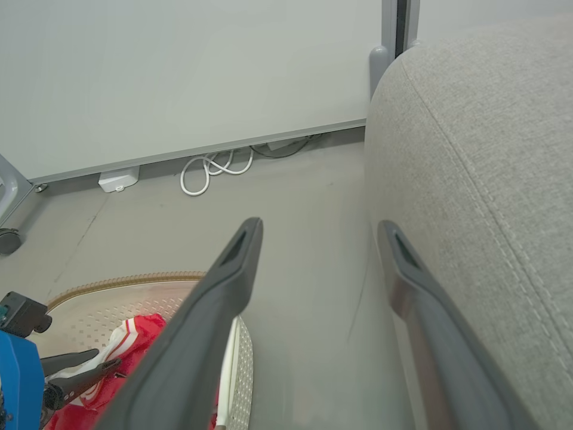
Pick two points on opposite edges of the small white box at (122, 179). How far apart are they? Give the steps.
Actual size ≈ 10.1 cm
Edge pixels: (99, 184), (138, 176)
Size in the image = √((138 - 99)² + (184 - 176)²) = 40 px
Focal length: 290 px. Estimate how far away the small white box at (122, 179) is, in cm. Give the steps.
Distance = focal length · actual size / size in the image = 290 · 10.1 / 40 = 73.2 cm
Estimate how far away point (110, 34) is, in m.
0.530
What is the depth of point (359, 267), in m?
0.539
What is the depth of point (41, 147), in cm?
67.9
